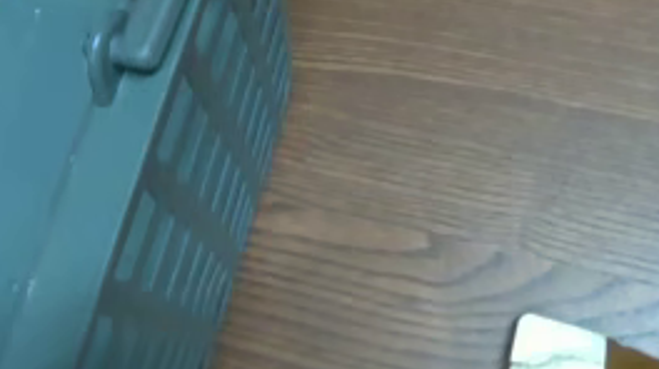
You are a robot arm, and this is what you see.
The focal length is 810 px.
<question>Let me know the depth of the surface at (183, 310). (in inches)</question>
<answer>approx. 12 in</answer>
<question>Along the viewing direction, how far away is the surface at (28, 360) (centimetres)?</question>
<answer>approx. 15 cm</answer>
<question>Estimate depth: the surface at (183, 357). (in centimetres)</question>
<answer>approx. 33 cm</answer>
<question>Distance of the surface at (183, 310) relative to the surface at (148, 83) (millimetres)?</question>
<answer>approx. 156 mm</answer>
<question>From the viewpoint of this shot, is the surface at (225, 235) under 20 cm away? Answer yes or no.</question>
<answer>no</answer>
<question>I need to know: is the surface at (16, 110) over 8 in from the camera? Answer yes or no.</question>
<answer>yes</answer>
